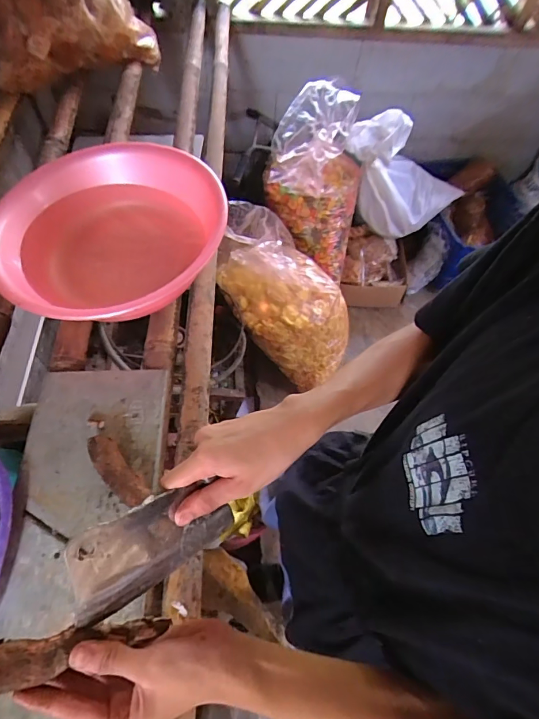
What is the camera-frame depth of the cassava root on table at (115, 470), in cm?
59.4
